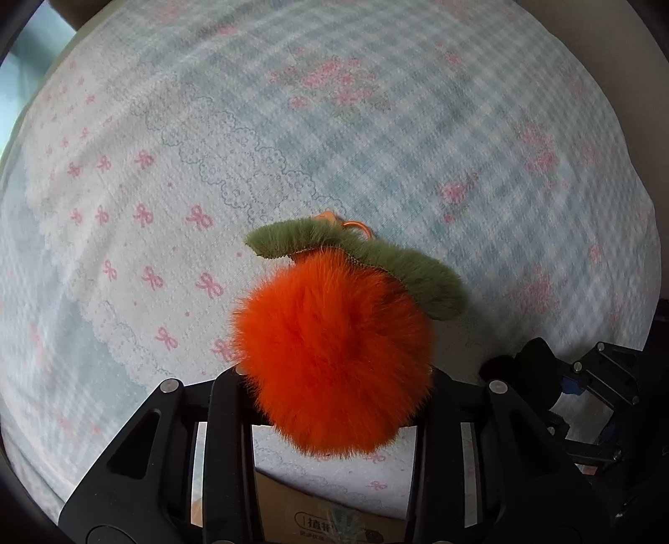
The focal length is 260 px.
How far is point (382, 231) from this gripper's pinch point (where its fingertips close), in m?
0.05

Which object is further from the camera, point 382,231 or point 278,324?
point 382,231

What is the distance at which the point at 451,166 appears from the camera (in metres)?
0.13

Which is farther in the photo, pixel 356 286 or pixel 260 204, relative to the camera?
pixel 260 204

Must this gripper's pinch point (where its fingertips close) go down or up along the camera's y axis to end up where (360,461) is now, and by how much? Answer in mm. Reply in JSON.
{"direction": "down", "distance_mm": 106}

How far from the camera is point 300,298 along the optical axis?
6.8cm

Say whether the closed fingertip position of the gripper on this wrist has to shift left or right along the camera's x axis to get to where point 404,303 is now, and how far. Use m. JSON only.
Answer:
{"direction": "right", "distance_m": 0.020}

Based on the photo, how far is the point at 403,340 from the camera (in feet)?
0.22

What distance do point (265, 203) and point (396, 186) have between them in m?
0.07

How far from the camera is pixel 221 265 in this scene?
12.8 centimetres

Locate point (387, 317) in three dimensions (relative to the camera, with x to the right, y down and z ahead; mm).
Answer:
(14, 17, 67)

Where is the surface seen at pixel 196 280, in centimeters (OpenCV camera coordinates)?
(-7.6, 1.3, 12.7)

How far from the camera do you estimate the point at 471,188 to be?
0.441 feet

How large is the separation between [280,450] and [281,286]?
5.32 inches

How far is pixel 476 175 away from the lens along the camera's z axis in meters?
0.13

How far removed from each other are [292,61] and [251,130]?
0.185 ft

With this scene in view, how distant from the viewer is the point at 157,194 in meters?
0.12

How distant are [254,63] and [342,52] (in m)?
0.06

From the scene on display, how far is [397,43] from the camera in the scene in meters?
0.13

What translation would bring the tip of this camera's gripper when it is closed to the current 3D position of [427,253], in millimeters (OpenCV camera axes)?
(50, -36, 2)

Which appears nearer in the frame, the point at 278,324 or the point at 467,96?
the point at 278,324

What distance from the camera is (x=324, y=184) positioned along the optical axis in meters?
0.13

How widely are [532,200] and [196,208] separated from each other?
0.700 ft

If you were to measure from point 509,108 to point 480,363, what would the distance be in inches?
7.22

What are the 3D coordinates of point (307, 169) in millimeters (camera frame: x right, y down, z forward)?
(-14, -45, 129)
